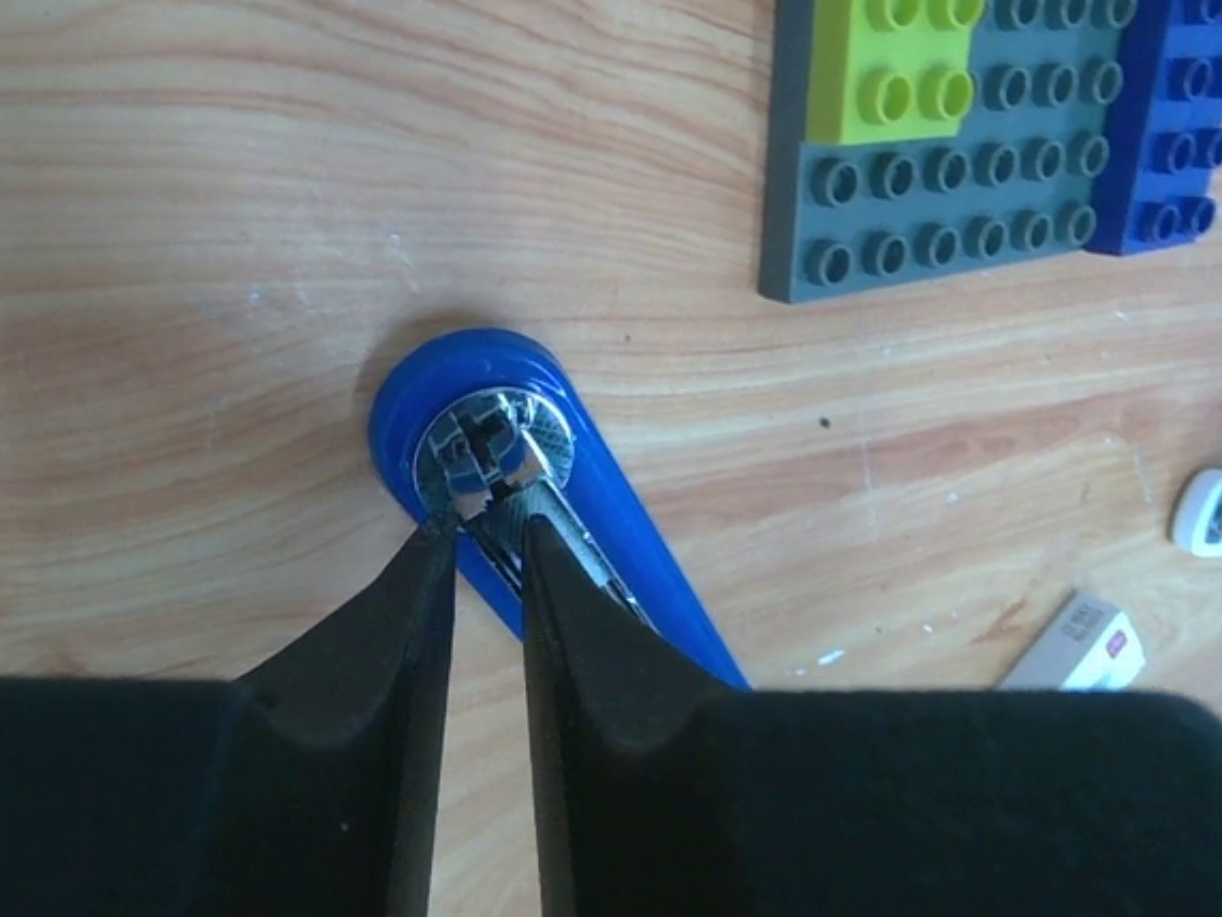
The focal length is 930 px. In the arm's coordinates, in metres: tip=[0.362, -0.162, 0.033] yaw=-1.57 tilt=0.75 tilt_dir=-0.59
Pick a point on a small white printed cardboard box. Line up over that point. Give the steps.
Small white printed cardboard box: at (1084, 655)
Spot straight below the gripper: (470, 519)
Gap right in the image ≈ 0.213 m
Gap up in the image ≈ -0.083 m
Image right, in the arm's axes = (cos(yaw), sin(yaw)) = (cos(-1.57), sin(-1.57)) = (0.001, -1.000)
Image up, in the arm's axes = (-sin(yaw), cos(yaw)) = (1.000, 0.001)
Move = gap right × image right + gap up × image up = 0.213 × (0.001, -1.000) + (-0.083) × (1.000, 0.001) = (-0.083, -0.213) m
Goal = tip + move = (0.362, -0.162) + (-0.083, -0.213) = (0.279, -0.375) m
Length of the move = √((-0.083)² + (-0.213)²) = 0.229 m
Already lined up (within 0.02 m)? 0.229 ≥ 0.02, so no
